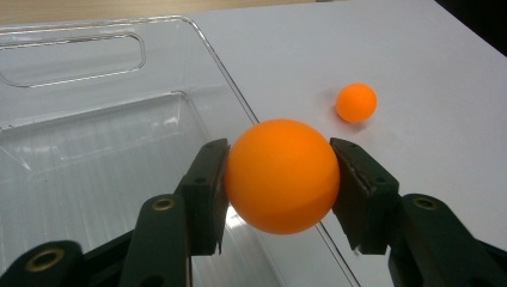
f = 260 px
Q: Not the length, the width: how wide is the orange ball seen at (282, 171)?
A: The orange ball seen at (282, 171) is approximately 3.4 centimeters in width.
Q: Quick one: depth of the orange ball seen at (282, 171)?
A: The orange ball seen at (282, 171) sits 6.8 centimeters from the camera.
